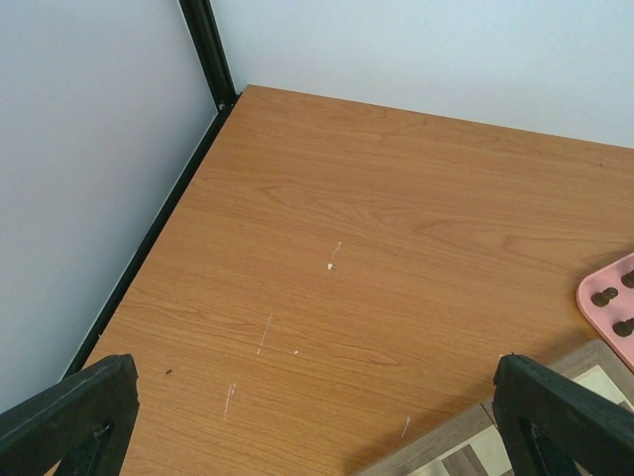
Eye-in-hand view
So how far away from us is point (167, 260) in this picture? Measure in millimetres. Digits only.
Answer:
473
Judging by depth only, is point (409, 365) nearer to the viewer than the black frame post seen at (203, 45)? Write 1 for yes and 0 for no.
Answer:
1
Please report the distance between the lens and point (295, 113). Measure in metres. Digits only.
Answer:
0.593
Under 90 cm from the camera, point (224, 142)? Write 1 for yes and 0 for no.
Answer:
1
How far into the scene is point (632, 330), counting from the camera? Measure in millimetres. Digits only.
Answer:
391
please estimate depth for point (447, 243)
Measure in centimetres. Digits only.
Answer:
46.5
